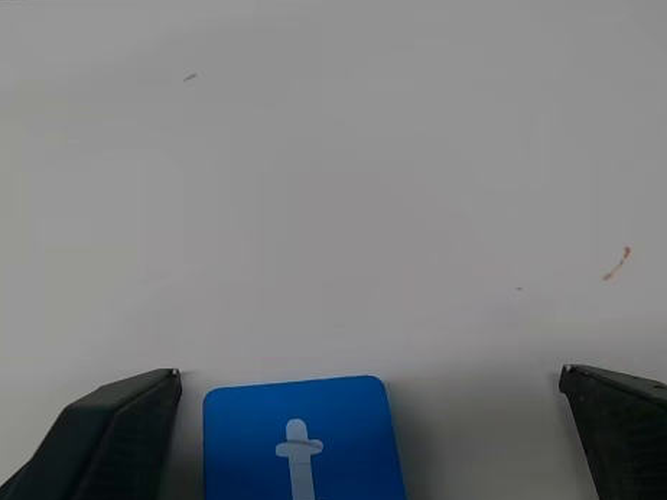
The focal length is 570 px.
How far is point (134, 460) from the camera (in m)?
0.077
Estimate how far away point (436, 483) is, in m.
0.100
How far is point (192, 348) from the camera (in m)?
0.112
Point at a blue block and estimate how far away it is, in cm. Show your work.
Pixel: (303, 492)
Edges: (206, 490), (400, 473)
Size in the image = sqrt((400 - 206)^2 + (490 - 473)^2) = 195 px
Physical size ≈ 3.0 cm
Depth = focal length * physical size / size in the image = 570 * 3.0 / 195 = 8.8 cm
